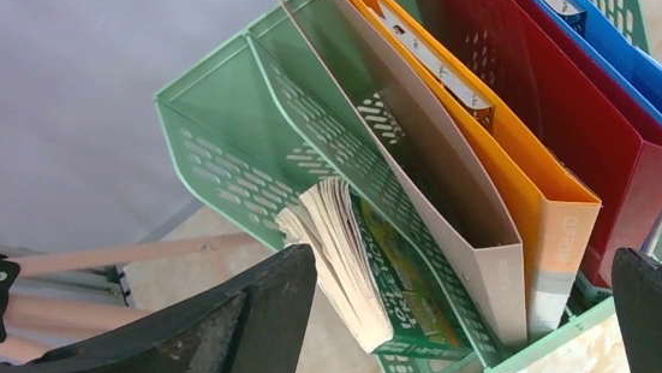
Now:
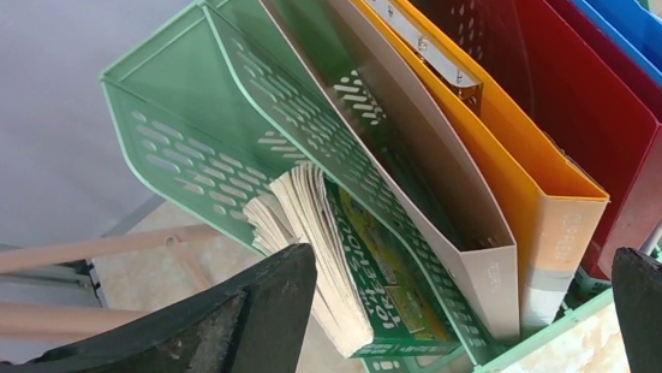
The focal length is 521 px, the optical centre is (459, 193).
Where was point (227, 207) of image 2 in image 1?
[260, 216]
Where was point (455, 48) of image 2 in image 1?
[471, 75]
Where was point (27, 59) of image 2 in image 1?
[79, 81]
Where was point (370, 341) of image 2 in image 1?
[390, 338]
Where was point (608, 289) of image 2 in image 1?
[610, 296]
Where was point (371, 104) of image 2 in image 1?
[391, 124]
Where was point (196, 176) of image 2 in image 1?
[233, 187]
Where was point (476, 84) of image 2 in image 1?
[489, 107]
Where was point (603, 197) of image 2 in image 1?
[596, 203]
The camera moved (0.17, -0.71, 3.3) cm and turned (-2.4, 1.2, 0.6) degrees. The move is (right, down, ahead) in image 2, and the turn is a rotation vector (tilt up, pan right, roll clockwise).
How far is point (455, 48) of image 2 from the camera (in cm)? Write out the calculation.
Same point in image 1: (471, 75)
Lens distortion: small
With the camera's turn undone = (471, 75) rotated by (2.4, -1.2, -0.6) degrees = (459, 52)
Shift in x = 459 − 455 = 4 px, too small to triangulate
Estimated depth ≈ 21.1 cm
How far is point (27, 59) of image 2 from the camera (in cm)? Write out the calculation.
Same point in image 1: (79, 81)
Lens distortion: too large to triangulate
Estimated depth ≈ 45.7 cm
